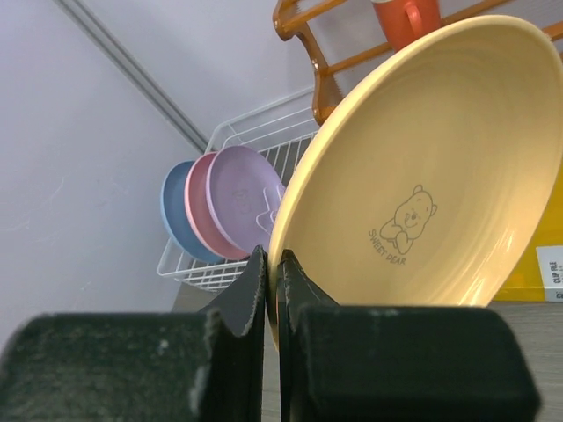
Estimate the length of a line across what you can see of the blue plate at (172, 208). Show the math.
Actual size ≈ 16.5 cm
Edges: (172, 169), (198, 259)
Apparent size = sqrt((198 - 172)^2 + (259 - 169)^2) = 94 px
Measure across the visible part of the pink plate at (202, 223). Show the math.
Actual size ≈ 16.3 cm
Edges: (194, 163), (224, 257)
Apparent size = sqrt((224 - 194)^2 + (257 - 163)^2) = 99 px
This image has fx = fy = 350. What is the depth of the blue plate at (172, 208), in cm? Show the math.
Depth = focal length * actual size / apparent size = 350 * 16.5 / 94 = 61.4 cm
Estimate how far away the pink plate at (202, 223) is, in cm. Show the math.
Depth = focal length * actual size / apparent size = 350 * 16.3 / 99 = 57.6 cm
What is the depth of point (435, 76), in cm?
15.8
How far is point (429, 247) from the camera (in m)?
0.209
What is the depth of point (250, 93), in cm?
75.7
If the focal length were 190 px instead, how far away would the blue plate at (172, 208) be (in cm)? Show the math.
Depth = focal length * actual size / apparent size = 190 * 16.5 / 94 = 33.4 cm
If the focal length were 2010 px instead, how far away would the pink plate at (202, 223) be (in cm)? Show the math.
Depth = focal length * actual size / apparent size = 2010 * 16.3 / 99 = 330.9 cm
